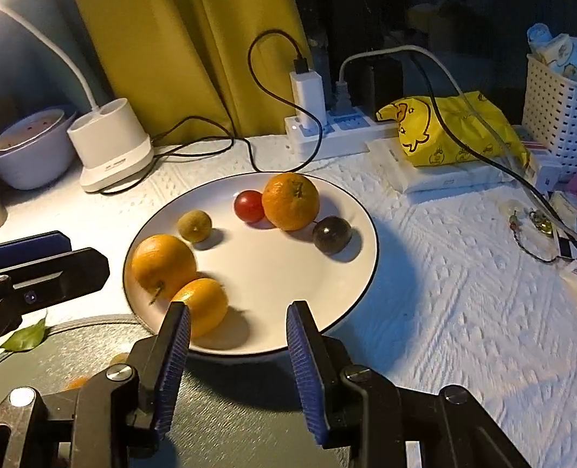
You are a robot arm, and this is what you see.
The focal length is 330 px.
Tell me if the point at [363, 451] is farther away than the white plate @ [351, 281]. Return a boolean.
False
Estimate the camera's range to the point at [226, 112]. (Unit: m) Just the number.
0.403
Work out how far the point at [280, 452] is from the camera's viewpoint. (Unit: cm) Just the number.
14.6
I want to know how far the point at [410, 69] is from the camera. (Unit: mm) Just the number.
310
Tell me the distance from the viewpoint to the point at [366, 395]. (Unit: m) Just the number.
0.073
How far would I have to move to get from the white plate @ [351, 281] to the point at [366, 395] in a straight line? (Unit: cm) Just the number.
14.0
